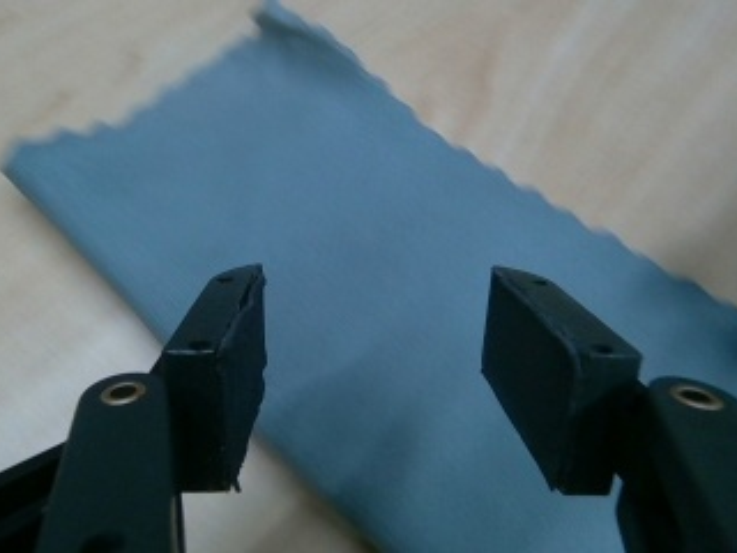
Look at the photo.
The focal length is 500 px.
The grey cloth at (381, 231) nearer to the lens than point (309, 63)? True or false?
True
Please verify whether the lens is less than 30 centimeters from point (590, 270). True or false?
True
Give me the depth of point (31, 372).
13.2 centimeters
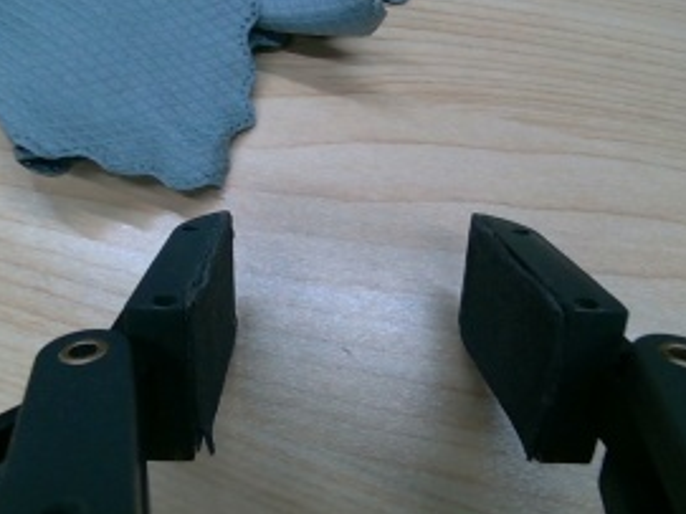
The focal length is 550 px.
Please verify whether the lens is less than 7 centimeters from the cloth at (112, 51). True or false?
False
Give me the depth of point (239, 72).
13.1 centimeters
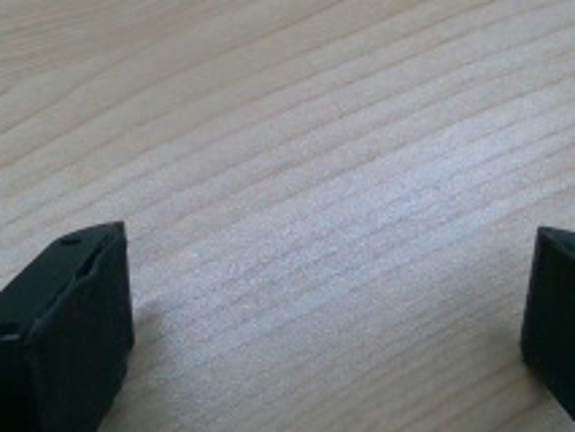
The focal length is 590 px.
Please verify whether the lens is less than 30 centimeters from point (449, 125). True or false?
True
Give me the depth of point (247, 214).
11.8 centimeters
